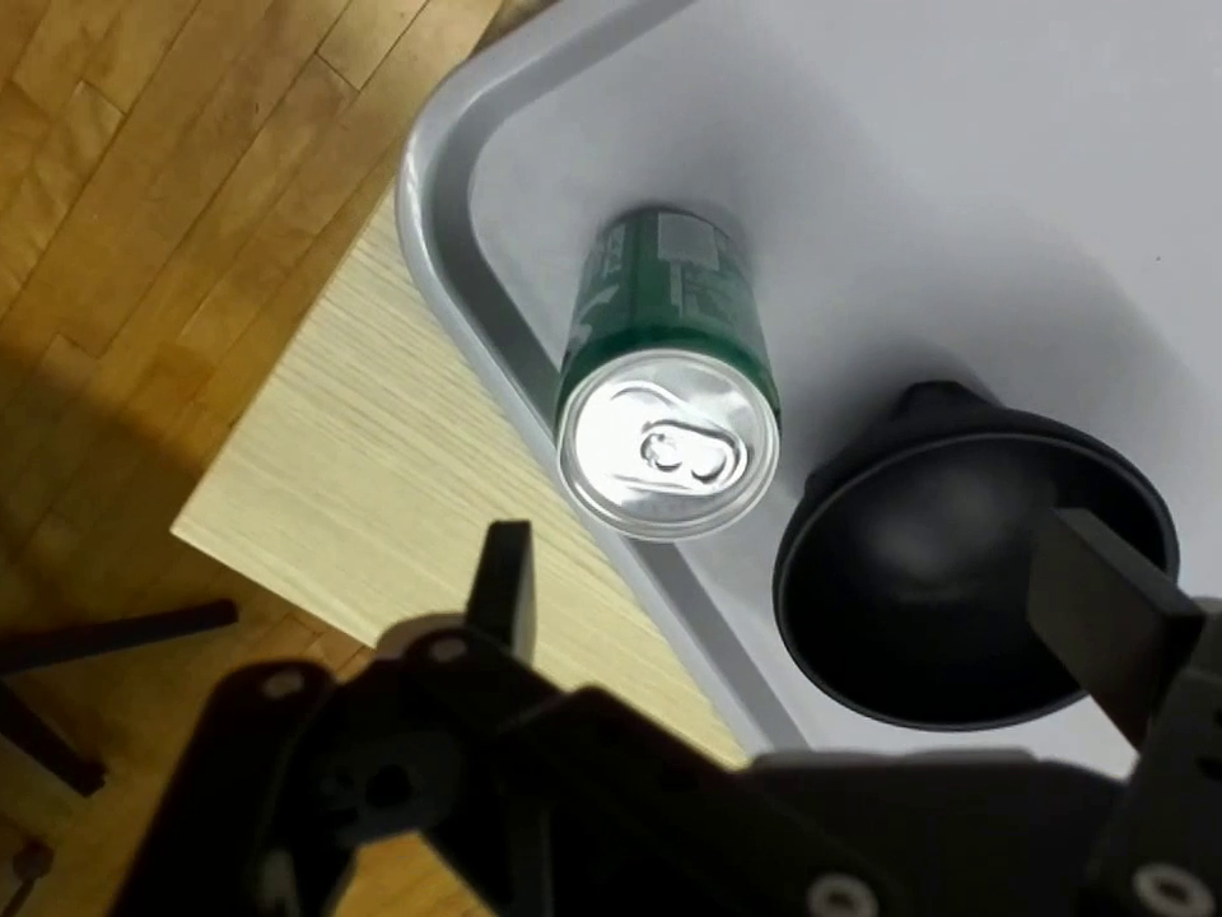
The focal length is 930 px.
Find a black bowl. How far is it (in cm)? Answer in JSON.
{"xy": [909, 543], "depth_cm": 33.8}
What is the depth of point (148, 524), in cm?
131.0
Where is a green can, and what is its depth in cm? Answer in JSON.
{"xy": [666, 403], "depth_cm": 21.7}
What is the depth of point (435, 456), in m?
0.357
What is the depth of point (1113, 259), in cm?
29.8
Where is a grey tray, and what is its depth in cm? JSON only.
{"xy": [1062, 199], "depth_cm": 28.9}
